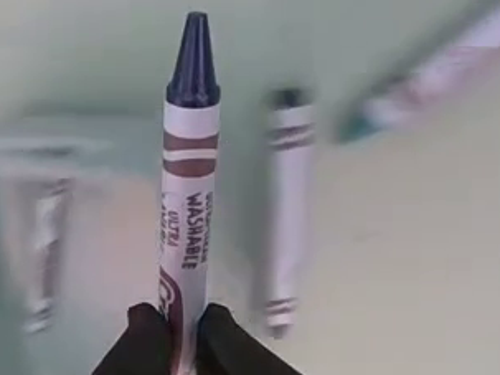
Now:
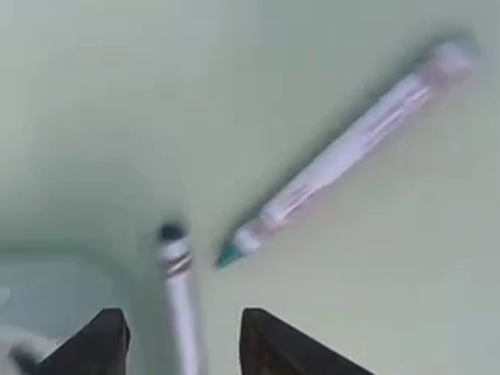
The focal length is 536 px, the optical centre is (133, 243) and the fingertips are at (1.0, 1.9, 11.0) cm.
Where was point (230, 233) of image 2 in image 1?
[362, 102]
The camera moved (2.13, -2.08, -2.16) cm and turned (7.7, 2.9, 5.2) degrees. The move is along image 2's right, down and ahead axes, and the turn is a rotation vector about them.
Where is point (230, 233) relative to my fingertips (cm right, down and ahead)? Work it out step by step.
Same point in image 1: (362, 102)
Lens distortion: small
With the camera's turn undone = (362, 102) rotated by (-7.7, -2.9, -5.2) degrees = (315, 161)
Disparity in x = 315 − 230 = 85 px
Pixels from centre = 315 − 133 = 182 px
Depth = (focal length × move right − pixels from centre × move ahead) / disparity = (536 × 2.13 − 182 × (-2.16)) / 85 = (1141.68 − (-393.12)) / 85 = 1534.8 / 85 = 18.1 cm
Right of the camera = (x − centre x) × depth / focal length = (230 − 133) × 18.1 / 536 = 3.3 cm
Down from the camera = (y − centre y) × depth / focal length = (233 − 243) × 18.1 / 536 = -0.3 cm
Offset = (right, down, depth) − fingertips = (3.3, -0.3, 18.1) − (1.0, 1.9, 11.0) = (2.3, -2.2, 7.1) cm
If I closed now, would that point be between the fingertips? no
